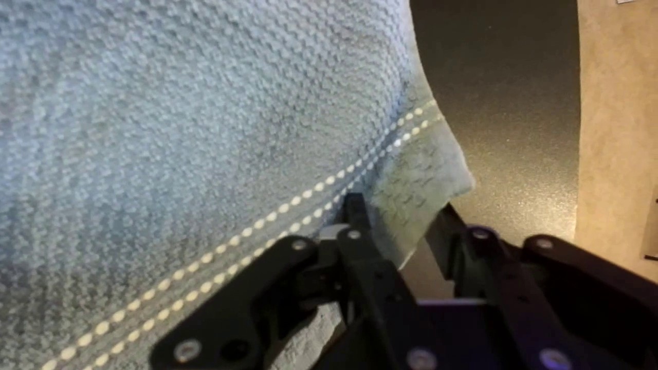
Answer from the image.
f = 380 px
(1) Along the viewing direction, how far away is point column 142, row 39 (mm)? A rough figure will do.
Solution: 122
(2) Out of point column 600, row 22 and point column 359, row 346, which one is the farther away?
Solution: point column 600, row 22
(3) If I'm looking through this camera, how far away is point column 228, row 256 (mm)? A rough figure will do.
Solution: 142
(4) I want to know how far point column 630, row 26 is from the camera. I need it in mm. A rough figure will do.
Solution: 1914
